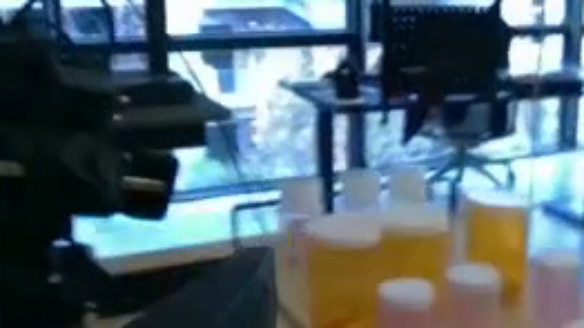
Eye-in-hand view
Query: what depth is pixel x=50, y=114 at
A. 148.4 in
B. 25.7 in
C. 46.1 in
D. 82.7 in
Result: B
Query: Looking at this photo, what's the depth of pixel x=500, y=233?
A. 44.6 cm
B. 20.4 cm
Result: A
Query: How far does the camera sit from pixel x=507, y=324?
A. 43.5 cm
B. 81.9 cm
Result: A
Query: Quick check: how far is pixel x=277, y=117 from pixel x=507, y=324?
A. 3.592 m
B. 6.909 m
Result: A
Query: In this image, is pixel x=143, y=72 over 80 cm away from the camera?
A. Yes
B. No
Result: A
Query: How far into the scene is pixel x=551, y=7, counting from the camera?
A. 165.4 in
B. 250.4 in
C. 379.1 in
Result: A
